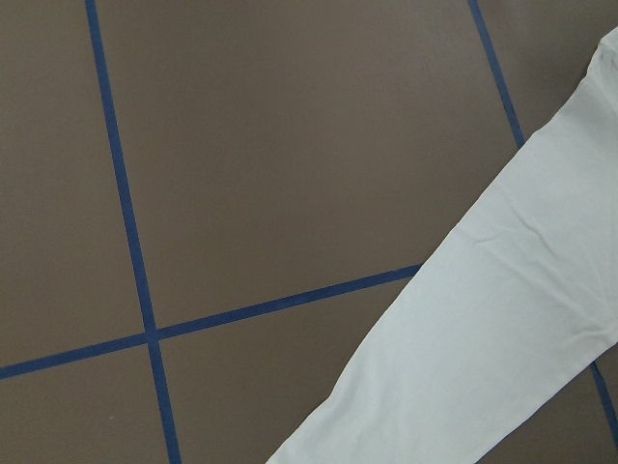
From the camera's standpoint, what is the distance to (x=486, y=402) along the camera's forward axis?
16.39 inches

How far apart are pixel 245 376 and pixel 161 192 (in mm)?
188

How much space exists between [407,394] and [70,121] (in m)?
0.41

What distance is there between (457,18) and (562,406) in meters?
0.41

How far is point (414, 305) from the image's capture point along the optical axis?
1.404 ft

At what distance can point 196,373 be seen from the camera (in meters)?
0.40

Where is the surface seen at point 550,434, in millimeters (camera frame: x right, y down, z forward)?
(225, 186, 416)

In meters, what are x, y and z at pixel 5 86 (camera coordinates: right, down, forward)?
(-0.296, -0.144, 0.434)

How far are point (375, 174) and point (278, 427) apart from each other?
255 millimetres

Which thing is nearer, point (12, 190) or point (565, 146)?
point (12, 190)

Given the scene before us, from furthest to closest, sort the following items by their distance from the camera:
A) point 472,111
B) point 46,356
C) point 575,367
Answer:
point 472,111, point 575,367, point 46,356

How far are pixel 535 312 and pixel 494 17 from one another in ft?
1.05

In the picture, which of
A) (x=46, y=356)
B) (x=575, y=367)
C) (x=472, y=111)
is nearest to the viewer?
(x=46, y=356)

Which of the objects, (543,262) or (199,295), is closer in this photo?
(199,295)

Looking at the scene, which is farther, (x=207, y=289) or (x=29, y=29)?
(x=29, y=29)

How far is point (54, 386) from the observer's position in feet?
1.28

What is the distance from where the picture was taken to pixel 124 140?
0.43 meters

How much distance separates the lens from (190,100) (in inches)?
17.59

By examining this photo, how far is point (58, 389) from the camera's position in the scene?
15.34 inches

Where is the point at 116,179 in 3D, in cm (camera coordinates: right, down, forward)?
(-18.3, -5.3, 42.7)

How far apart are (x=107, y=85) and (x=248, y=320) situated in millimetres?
269

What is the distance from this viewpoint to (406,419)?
408 mm

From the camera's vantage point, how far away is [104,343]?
0.40m
